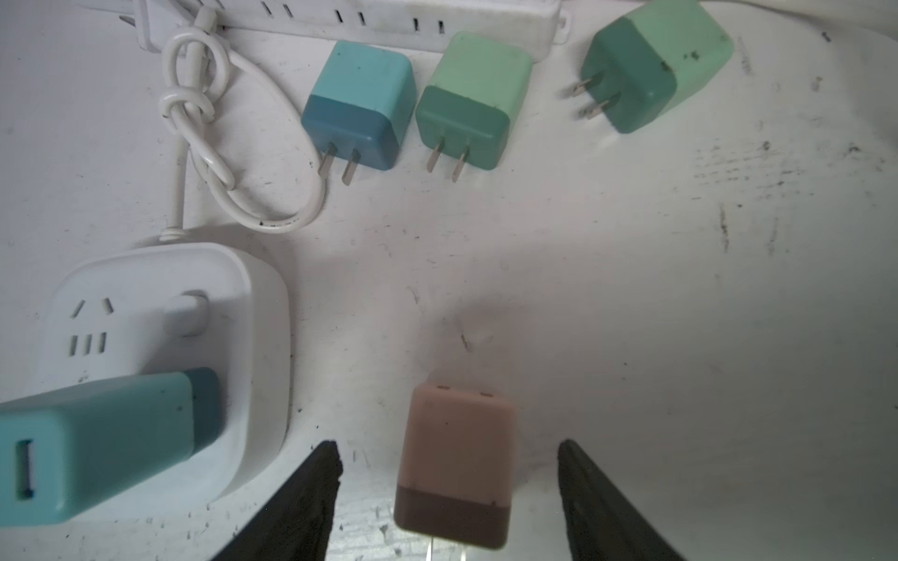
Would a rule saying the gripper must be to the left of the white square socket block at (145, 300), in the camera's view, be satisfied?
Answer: no
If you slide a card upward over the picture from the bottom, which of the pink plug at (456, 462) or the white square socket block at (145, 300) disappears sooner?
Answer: the pink plug
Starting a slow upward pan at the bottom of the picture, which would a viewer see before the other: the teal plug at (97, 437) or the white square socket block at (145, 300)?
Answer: the teal plug
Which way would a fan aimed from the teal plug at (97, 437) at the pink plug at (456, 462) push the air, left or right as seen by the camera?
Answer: right
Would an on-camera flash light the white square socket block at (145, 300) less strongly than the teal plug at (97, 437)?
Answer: yes
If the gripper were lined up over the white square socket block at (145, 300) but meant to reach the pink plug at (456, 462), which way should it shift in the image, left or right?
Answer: right
